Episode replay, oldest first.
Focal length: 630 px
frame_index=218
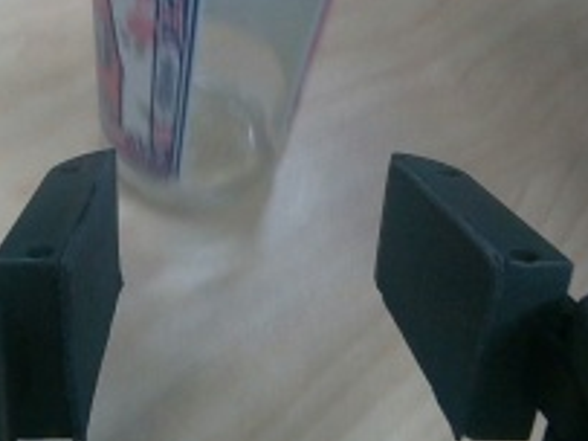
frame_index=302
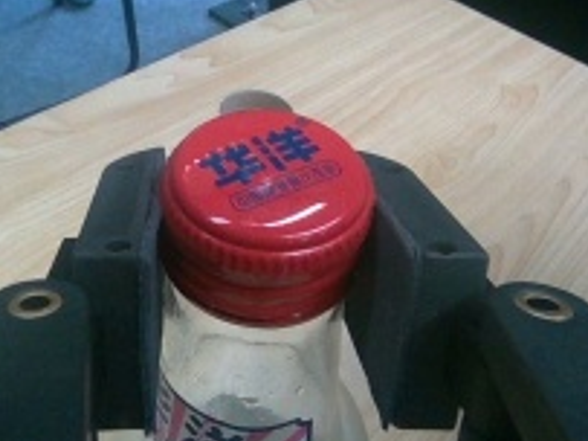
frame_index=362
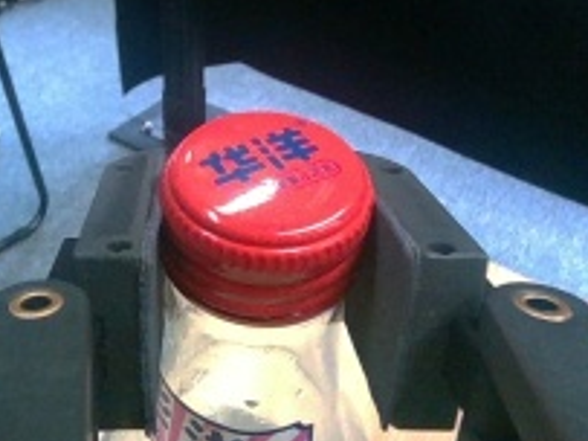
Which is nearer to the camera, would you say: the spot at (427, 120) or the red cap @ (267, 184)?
The red cap @ (267, 184)
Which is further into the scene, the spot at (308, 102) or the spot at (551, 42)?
The spot at (308, 102)
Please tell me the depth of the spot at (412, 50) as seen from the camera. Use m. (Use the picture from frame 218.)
0.270 meters
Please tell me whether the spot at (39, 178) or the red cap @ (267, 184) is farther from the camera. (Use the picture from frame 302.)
The spot at (39, 178)
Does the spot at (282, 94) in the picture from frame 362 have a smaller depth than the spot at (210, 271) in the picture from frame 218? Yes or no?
No
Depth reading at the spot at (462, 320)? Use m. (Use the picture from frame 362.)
0.083 meters
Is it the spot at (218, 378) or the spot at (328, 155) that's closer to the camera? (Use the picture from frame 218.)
The spot at (218, 378)
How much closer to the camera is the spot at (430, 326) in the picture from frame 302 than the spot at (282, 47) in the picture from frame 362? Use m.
1.483 meters
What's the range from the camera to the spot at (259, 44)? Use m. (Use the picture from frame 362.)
1.599 meters
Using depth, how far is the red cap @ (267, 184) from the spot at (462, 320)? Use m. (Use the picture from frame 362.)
0.031 meters
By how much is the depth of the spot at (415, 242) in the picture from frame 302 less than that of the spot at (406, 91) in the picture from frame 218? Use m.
0.173 meters
